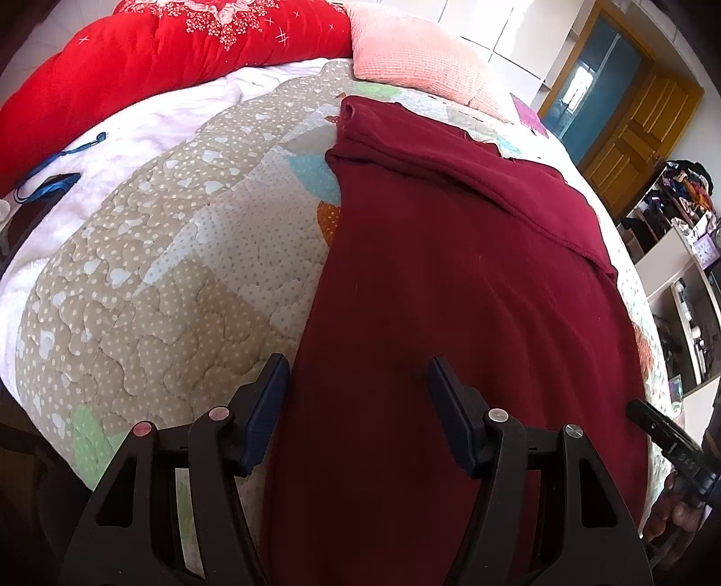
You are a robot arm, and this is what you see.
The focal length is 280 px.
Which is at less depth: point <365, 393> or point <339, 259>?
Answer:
That's point <365, 393>.
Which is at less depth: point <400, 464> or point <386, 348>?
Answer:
That's point <400, 464>.
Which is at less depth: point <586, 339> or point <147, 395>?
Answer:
That's point <147, 395>.
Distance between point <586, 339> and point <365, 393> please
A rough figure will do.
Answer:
Estimated: 0.19 m.
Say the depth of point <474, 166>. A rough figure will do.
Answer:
I'd estimate 0.23 m.
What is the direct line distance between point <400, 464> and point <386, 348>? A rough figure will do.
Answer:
Estimated: 0.05 m.
